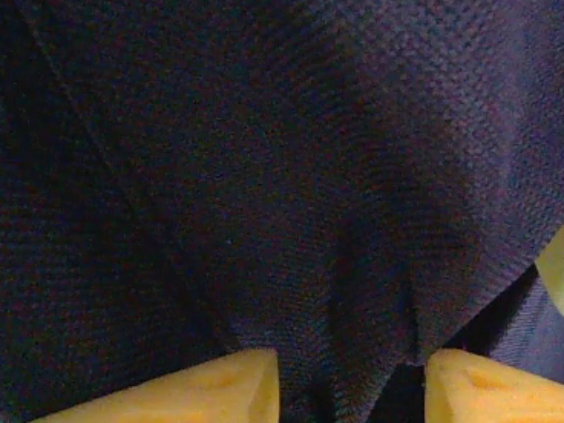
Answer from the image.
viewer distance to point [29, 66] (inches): 3
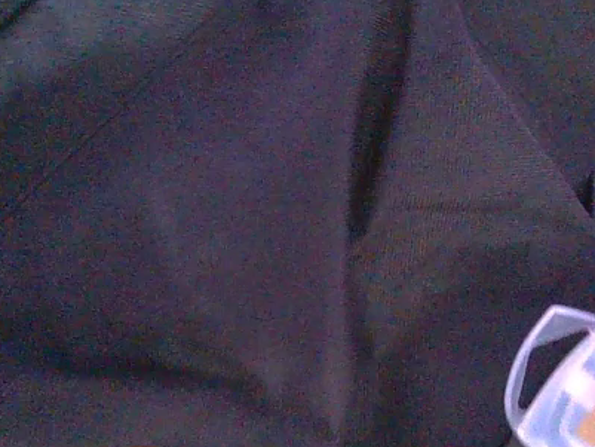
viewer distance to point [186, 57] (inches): 7
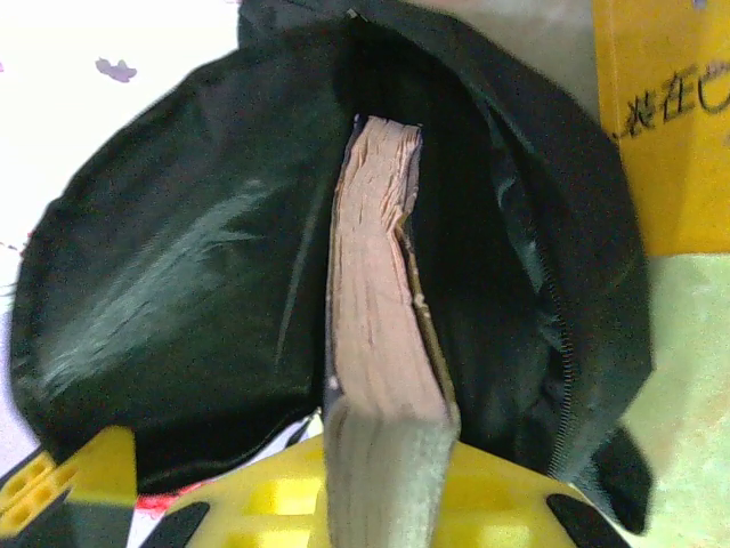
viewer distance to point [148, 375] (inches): 9
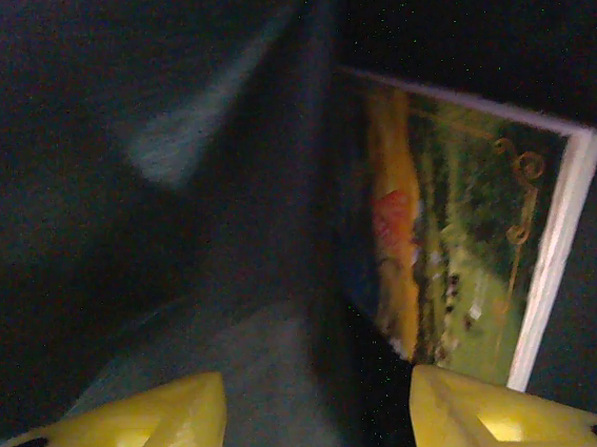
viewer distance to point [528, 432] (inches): 3
